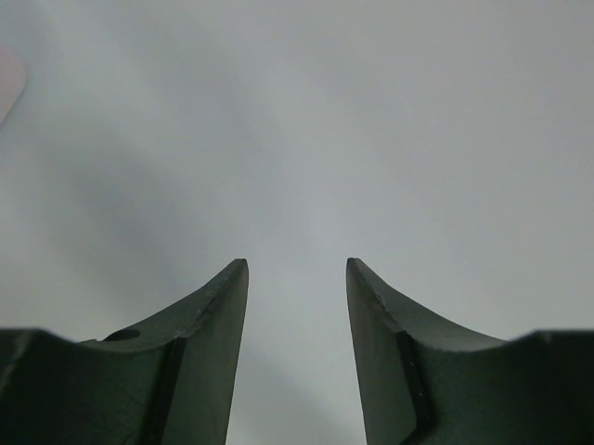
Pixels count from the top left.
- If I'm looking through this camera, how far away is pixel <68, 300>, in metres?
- It's about 0.265 metres away.
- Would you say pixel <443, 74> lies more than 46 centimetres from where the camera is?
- Nope.
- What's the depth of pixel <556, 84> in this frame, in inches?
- About 9.5 inches.
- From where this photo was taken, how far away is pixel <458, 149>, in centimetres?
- Maybe 25.0 centimetres.
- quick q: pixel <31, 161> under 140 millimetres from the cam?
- Nope.
